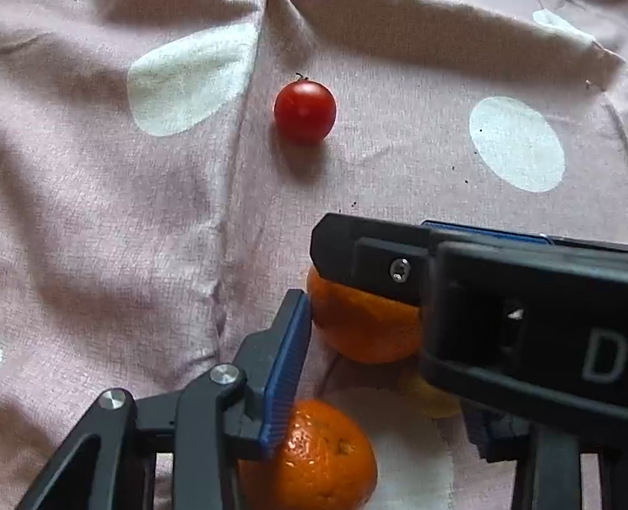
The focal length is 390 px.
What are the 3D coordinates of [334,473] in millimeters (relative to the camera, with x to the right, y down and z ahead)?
(3, 58, 92)

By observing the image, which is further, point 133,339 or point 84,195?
point 84,195

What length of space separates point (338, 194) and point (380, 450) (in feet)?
0.355

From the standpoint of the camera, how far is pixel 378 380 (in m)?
0.141

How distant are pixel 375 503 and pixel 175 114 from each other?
0.172 metres

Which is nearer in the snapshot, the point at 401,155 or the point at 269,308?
the point at 269,308

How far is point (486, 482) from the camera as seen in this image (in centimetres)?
12.7

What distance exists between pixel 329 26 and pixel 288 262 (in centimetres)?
14.1

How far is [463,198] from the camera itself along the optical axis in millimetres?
178

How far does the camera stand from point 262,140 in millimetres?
163

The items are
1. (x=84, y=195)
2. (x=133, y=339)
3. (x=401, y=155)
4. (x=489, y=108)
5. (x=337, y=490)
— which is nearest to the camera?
(x=337, y=490)

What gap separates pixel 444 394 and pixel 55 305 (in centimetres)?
14.8

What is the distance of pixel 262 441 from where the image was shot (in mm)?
71

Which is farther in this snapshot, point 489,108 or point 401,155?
point 489,108

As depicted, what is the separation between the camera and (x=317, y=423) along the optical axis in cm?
10.4

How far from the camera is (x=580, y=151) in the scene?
0.660 ft

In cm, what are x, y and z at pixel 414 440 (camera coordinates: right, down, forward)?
(3.5, 7.2, 13.3)

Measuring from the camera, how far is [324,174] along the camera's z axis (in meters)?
0.173

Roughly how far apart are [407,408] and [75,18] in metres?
0.287

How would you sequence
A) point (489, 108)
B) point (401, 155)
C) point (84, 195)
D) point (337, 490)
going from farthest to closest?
point (489, 108) > point (401, 155) > point (84, 195) > point (337, 490)

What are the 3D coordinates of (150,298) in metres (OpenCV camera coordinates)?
(-0.051, 0.014, 0.115)

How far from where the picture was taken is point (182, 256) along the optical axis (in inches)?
4.70
